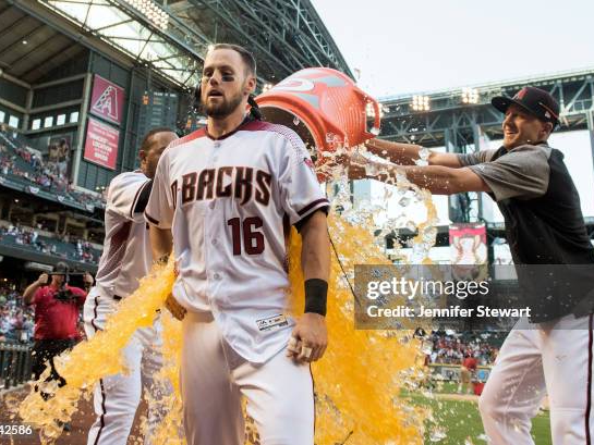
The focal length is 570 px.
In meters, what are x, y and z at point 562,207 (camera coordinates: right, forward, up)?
(1.32, 2.85, 0.08)

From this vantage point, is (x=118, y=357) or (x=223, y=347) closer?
(x=223, y=347)

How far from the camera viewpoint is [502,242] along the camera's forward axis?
1336 inches

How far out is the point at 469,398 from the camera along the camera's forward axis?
13457 mm

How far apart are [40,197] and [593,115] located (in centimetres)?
3058

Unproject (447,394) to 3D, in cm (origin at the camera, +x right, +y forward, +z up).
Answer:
(398, 1521, -455)

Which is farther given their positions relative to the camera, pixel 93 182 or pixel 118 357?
pixel 93 182

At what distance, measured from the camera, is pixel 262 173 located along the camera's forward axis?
6.87 feet

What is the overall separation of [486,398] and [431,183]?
115 centimetres

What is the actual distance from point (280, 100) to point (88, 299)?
1.78 meters

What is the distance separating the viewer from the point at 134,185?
10.2ft

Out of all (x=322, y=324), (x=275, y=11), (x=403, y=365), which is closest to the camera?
(x=322, y=324)

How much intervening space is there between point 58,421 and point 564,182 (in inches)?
208

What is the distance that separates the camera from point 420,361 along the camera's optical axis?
295cm

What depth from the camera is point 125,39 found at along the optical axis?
117 ft

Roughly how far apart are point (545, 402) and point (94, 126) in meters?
31.7

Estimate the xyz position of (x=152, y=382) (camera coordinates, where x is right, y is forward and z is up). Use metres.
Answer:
(-0.91, 3.60, -1.00)

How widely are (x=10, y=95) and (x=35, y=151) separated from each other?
5.15 metres

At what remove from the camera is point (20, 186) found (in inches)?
1110

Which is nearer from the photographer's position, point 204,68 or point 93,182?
point 204,68

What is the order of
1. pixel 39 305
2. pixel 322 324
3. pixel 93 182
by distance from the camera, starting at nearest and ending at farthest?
pixel 322 324 < pixel 39 305 < pixel 93 182

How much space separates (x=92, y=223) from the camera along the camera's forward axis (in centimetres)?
3675

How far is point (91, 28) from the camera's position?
3457 centimetres
